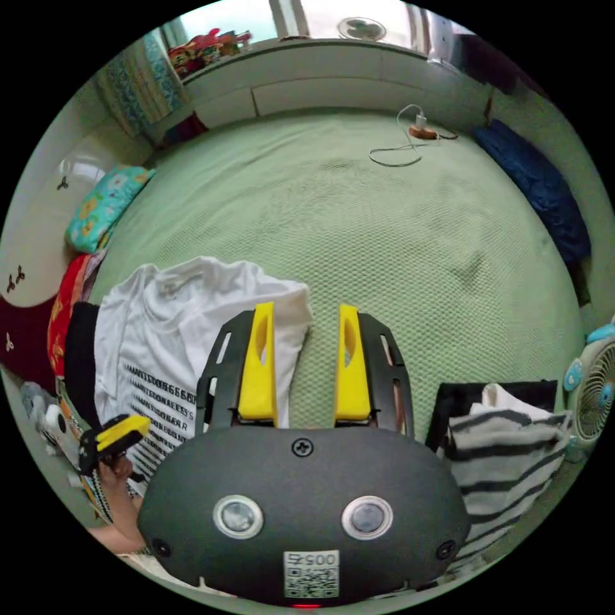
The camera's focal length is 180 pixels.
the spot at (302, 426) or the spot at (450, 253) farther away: the spot at (450, 253)
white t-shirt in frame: yes
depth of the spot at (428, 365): 0.197 m
